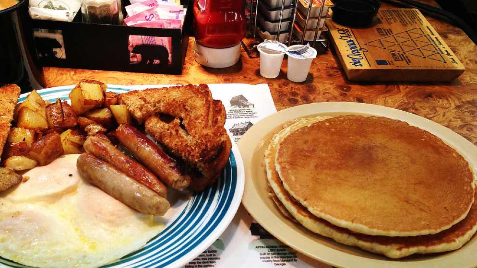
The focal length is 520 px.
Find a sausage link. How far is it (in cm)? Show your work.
Pixel: (120, 185)
Edges: (77, 160), (165, 212)
Span in pixels = sqrt((165 - 77)**2 + (212 - 160)**2) = 102 px
Physical span ~ 7.7 cm
Depth = focal length * physical span / span in pixels = 520 * 7.7 / 102 = 39.3 cm
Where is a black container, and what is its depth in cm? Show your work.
Pixel: (111, 45)
Edges: (35, 44), (187, 44)
Span in pixels = 187 - 35 = 152 px
Physical span ~ 17.9 cm
Depth = focal length * physical span / span in pixels = 520 * 17.9 / 152 = 61.2 cm
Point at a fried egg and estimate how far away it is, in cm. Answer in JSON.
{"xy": [61, 222], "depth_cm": 39.0}
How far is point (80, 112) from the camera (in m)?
0.471
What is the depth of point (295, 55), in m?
0.610
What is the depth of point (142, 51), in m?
0.613
